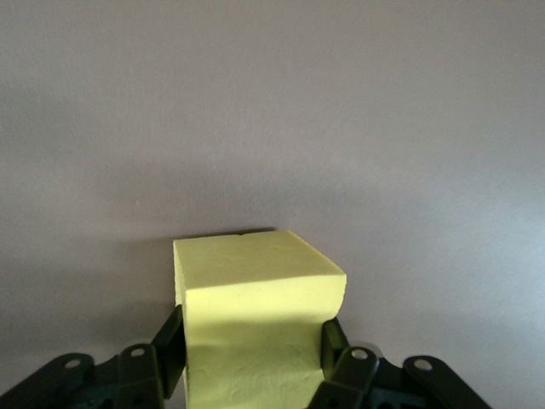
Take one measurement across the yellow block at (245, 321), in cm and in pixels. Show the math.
Actual span ≈ 5.8 cm
Endpoints: (184, 325), (333, 317)
Span in the image = √((333 - 184)² + (325 - 317)²) = 149 px
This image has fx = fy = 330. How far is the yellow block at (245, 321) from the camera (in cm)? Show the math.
Depth = focal length × actual span / span in the image = 330 × 5.8 / 149 = 12.8 cm
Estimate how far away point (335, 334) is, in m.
0.131
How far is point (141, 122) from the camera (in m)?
0.152
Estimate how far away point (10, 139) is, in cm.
13.3
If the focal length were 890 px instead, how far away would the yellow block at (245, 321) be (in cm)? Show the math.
Depth = focal length × actual span / span in the image = 890 × 5.8 / 149 = 34.6 cm
